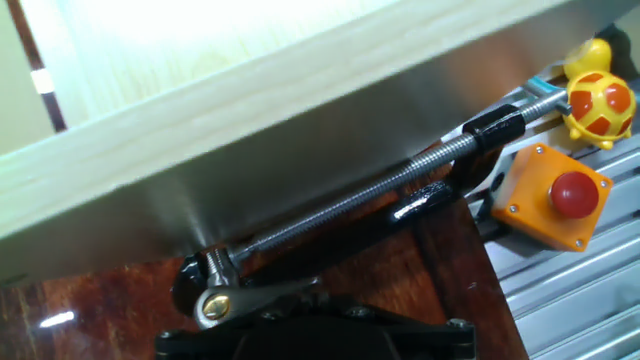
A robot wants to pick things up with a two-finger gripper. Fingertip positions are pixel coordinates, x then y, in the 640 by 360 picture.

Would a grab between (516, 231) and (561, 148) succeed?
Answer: Yes

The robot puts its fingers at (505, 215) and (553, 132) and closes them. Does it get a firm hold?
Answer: No

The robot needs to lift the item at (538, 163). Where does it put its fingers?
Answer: [[531, 240], [580, 157]]

